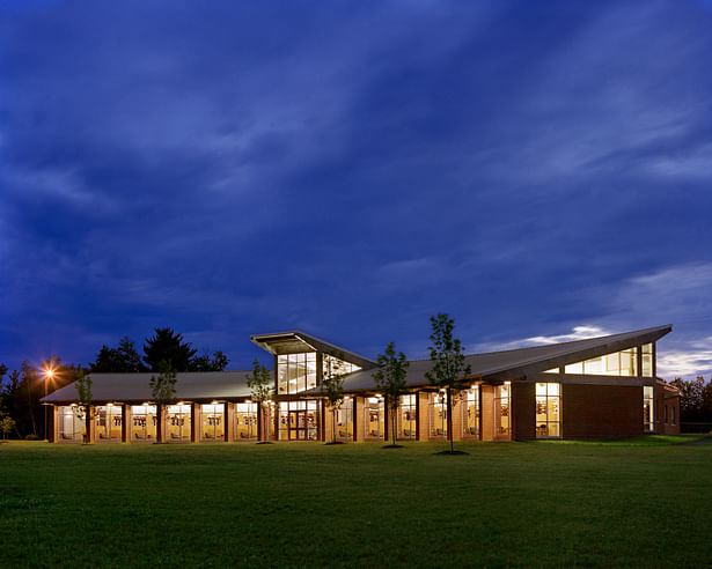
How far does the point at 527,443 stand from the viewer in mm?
35500

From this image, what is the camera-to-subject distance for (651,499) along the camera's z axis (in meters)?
13.8

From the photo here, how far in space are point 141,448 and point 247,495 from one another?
91.0ft

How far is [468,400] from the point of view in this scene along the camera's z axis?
42469mm

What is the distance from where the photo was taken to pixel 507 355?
47.9 meters

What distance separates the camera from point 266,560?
366 inches

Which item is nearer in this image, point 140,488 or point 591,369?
point 140,488

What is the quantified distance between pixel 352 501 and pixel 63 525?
516 cm

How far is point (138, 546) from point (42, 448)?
36.7 metres

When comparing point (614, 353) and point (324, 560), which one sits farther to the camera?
point (614, 353)

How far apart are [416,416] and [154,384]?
24573 millimetres

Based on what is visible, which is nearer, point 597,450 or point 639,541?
point 639,541

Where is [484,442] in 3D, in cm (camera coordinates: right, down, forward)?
(656, 806, 3709)

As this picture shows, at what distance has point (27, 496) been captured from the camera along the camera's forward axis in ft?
50.6

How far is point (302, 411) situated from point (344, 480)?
37330mm

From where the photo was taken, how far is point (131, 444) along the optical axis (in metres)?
50.4

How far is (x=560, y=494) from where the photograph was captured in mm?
14555

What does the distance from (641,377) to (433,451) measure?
18137mm

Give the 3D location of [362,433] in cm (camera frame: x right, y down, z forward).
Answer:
(47, 1006, 4916)

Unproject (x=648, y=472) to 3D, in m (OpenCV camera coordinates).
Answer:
(7.76, 4.99, 19.27)

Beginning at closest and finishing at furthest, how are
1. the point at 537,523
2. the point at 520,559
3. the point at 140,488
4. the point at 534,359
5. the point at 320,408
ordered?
the point at 520,559 → the point at 537,523 → the point at 140,488 → the point at 534,359 → the point at 320,408

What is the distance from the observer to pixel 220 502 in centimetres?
1401

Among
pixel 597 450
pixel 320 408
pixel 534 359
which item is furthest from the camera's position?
pixel 320 408
